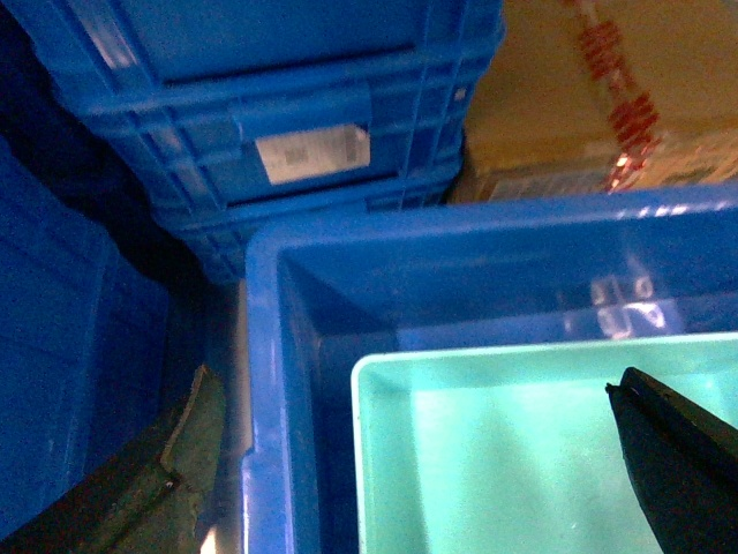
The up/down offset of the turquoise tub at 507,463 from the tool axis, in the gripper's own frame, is 0.234 metres down.
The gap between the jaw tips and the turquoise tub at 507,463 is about 0.304 metres.
